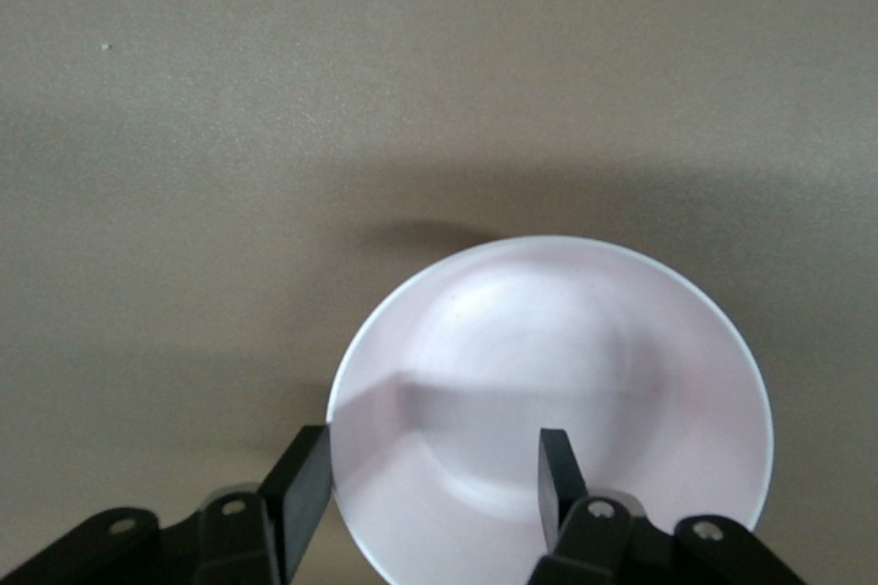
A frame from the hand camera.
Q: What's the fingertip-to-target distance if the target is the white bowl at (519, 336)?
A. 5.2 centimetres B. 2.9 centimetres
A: A.
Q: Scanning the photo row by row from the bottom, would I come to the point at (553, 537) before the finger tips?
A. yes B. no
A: A.
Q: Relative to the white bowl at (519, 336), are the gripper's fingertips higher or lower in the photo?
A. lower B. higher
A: A.
